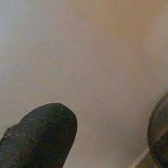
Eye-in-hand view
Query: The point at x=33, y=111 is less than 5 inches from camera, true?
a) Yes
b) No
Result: a
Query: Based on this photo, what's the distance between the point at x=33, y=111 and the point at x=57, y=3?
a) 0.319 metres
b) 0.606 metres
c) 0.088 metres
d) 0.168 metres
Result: a
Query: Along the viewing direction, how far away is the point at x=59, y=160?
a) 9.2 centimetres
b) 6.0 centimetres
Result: a
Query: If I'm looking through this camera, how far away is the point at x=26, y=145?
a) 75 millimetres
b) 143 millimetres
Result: a
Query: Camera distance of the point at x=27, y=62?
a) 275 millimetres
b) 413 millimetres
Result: b
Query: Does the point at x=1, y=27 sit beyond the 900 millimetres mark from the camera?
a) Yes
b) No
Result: b
